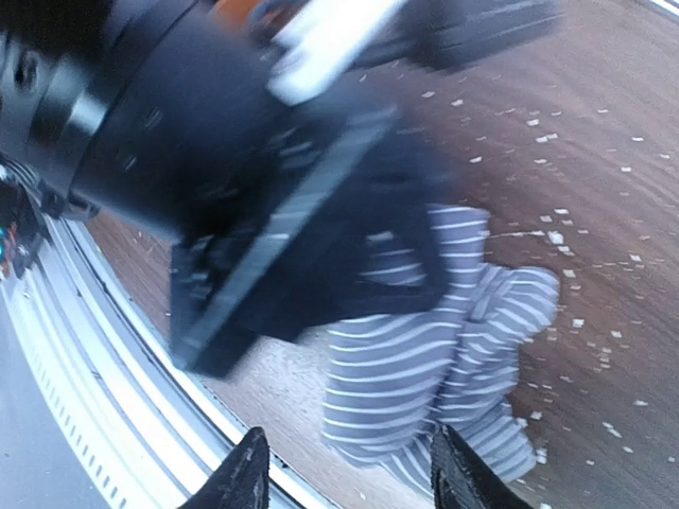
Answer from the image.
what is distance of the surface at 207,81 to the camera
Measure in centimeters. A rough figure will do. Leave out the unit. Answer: 6
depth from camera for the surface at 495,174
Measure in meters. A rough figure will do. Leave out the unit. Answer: 0.18
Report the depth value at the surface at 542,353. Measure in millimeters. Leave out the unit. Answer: 156
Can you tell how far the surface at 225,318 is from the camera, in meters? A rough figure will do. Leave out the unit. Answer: 0.06
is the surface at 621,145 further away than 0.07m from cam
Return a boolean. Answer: true
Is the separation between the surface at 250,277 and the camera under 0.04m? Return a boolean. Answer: false
